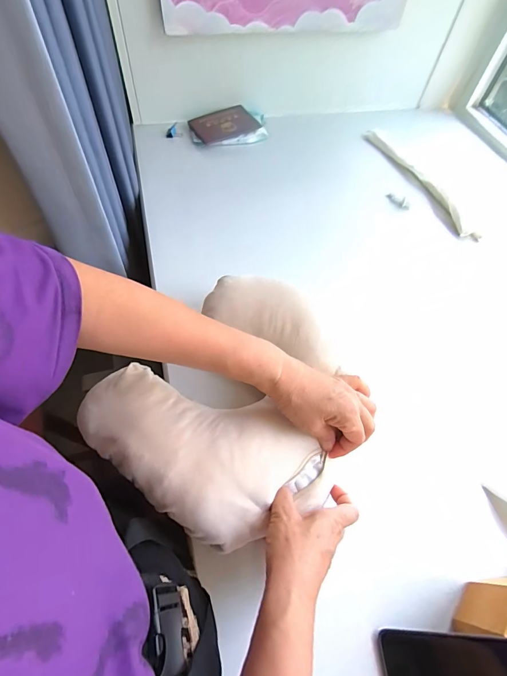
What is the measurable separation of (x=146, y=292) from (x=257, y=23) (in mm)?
732

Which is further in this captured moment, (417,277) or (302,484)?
(417,277)

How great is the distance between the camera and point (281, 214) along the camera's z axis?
102.9 cm

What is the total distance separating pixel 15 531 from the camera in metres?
0.170

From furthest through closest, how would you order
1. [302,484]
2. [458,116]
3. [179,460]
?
[458,116] → [302,484] → [179,460]

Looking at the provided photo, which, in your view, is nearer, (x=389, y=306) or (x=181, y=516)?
(x=181, y=516)

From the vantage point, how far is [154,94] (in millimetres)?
883

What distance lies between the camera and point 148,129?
33.18 inches

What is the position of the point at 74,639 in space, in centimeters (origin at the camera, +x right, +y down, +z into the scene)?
(-9.1, 15.4, 17.7)

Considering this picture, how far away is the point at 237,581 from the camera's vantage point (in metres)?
0.463

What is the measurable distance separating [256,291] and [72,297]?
23.8 cm

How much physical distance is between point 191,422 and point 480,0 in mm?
1167

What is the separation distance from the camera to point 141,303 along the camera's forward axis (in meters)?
0.297

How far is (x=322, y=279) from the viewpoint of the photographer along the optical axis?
3.015 feet

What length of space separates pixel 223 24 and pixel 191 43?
0.269ft

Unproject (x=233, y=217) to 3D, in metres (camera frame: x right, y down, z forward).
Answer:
(-0.061, -0.364, 1.050)

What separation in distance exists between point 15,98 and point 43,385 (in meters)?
0.378

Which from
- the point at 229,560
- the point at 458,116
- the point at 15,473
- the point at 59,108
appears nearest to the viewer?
the point at 15,473

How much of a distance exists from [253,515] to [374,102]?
106.4 cm

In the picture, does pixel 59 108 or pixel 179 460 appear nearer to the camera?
pixel 179 460

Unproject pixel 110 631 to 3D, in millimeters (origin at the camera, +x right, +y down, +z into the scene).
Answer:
(-83, 169, 200)

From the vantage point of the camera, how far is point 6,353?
227 mm

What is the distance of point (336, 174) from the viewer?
91.1 cm
